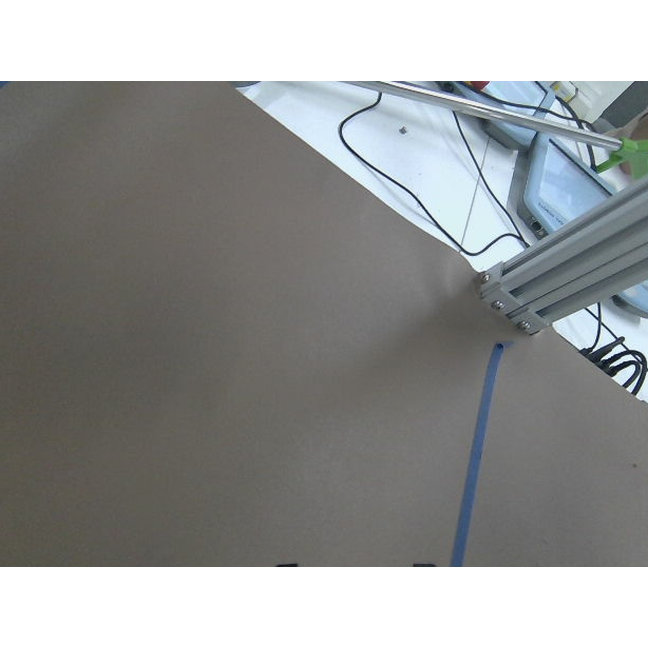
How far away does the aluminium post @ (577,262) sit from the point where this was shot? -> 37.1 cm
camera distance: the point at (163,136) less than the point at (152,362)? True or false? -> false
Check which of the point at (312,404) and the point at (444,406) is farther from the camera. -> the point at (444,406)
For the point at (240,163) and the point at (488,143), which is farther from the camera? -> the point at (488,143)
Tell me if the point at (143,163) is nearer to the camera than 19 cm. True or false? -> false
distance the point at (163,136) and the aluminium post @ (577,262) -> 31.4 cm
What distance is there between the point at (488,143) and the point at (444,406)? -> 55.8 cm
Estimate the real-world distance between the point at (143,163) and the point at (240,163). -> 7.2 cm
